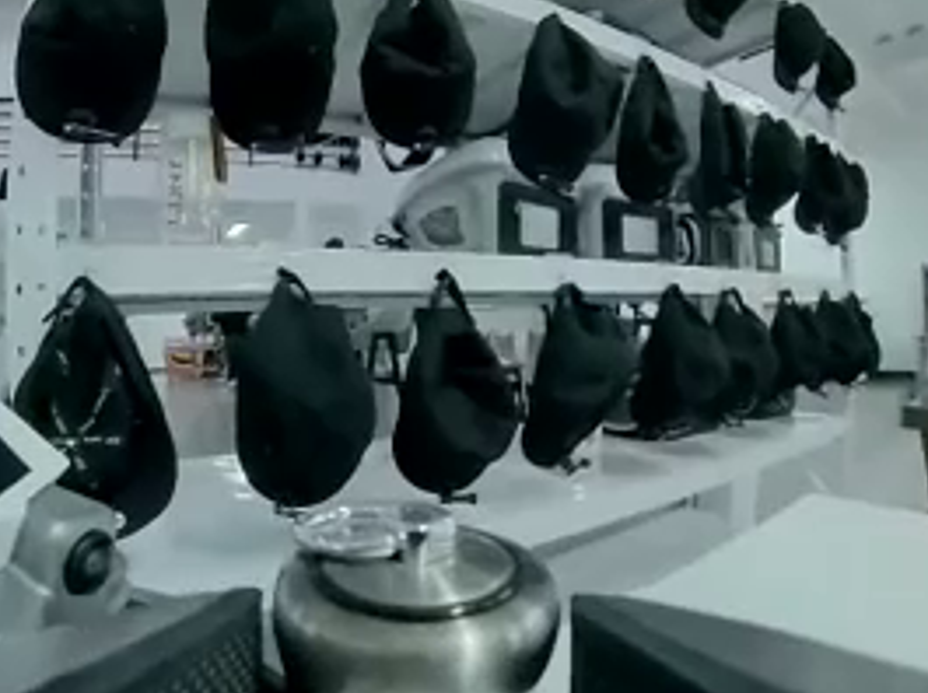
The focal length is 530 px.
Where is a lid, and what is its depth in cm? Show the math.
Pixel: (407, 565)
Edges: (309, 561), (513, 561)
Apparent size = 513 - 309 = 204 px
Real size ≈ 4.1 cm
Depth = focal length · real size / apparent size = 530 · 4.1 / 204 = 10.7 cm
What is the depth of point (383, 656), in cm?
8.5
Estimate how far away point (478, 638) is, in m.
0.09
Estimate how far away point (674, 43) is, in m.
1.55
